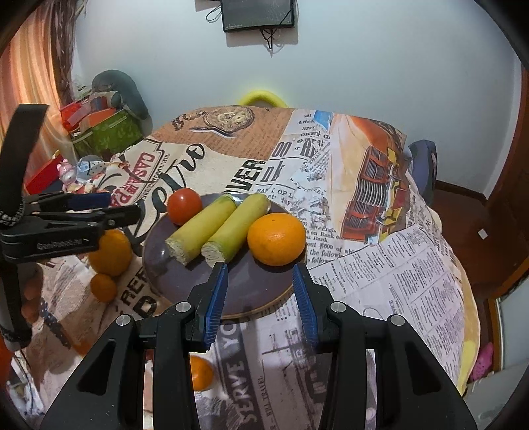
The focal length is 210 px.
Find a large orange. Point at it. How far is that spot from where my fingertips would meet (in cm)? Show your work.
Where the fingertips would meet: at (260, 275), depth ≈ 12.9 cm
Large orange: at (276, 237), depth ≈ 19.7 cm
Forward = object depth - fingertip depth = 19.7 - 12.9 = 6.8 cm
Right of the fingertips ≈ 1.6 cm
Down from the fingertips ≈ -1.8 cm
Straight-line distance = √(forward² + right² + down²) = √(6.8² + 1.6² + (-1.8)²) = 7.2 cm
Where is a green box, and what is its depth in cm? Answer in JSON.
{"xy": [109, 138], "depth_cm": 105.2}
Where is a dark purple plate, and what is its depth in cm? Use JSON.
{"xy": [256, 285], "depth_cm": 20.3}
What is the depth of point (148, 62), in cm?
95.6
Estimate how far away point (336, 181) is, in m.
0.303
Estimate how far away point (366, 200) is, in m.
0.282
